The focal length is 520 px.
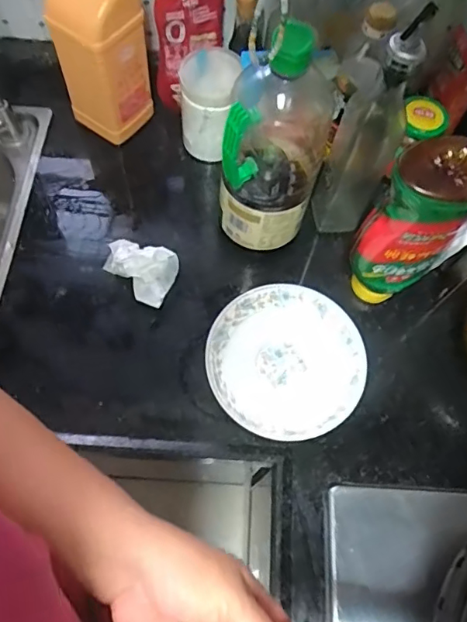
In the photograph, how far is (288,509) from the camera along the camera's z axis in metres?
0.544

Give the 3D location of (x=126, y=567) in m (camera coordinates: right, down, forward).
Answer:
(-0.063, 0.150, 0.311)

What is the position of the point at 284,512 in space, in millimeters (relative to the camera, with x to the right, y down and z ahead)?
(52, 207, 543)

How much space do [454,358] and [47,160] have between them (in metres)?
0.748

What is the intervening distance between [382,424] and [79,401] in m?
0.336

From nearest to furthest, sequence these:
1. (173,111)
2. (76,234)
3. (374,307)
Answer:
(374,307)
(173,111)
(76,234)

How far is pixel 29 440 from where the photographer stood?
1.135ft

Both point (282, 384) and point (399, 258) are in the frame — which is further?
point (282, 384)

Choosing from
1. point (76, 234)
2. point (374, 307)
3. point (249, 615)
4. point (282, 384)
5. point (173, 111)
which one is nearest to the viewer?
point (249, 615)

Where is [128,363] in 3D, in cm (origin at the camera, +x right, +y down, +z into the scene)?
(-12.1, 6.0, 59.9)

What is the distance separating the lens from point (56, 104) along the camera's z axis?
29.85 inches

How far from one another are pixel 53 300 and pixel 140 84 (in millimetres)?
295

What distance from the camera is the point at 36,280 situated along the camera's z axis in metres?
0.624

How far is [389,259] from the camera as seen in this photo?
1.738 ft

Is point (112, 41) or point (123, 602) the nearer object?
point (123, 602)

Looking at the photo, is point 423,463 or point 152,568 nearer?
point 152,568

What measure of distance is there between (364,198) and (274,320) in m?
0.181

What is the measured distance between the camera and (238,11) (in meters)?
0.604

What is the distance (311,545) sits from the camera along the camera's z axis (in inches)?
21.04

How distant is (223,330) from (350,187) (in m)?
0.222

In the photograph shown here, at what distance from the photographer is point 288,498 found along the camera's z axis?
1.798 ft

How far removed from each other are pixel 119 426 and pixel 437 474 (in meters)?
0.348

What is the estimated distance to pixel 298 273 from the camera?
69.5 centimetres
